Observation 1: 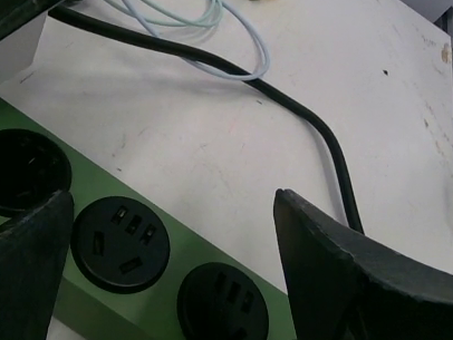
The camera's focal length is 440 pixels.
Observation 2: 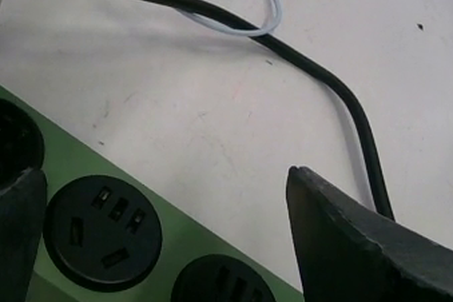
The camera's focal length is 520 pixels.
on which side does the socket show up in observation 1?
left

